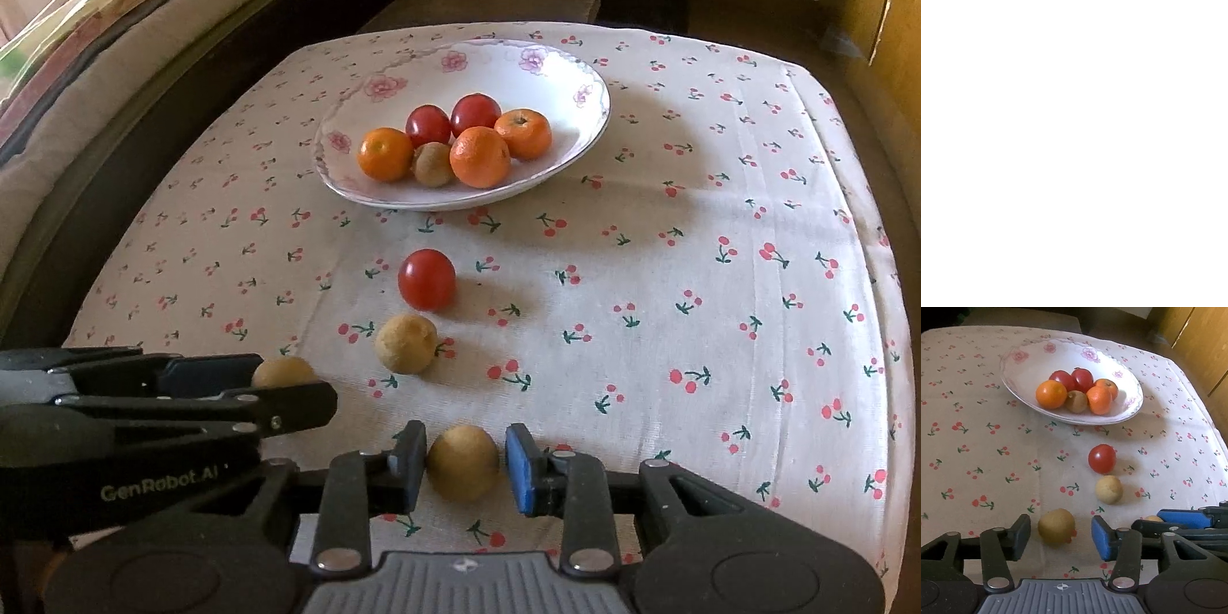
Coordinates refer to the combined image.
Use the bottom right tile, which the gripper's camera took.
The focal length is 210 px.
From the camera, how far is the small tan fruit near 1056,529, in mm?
Roughly 148 mm from the viewpoint.
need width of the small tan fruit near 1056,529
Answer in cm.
Approximately 3 cm.
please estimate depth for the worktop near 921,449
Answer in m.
That's 0.18 m.
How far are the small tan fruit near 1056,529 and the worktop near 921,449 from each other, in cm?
Estimated: 16 cm.
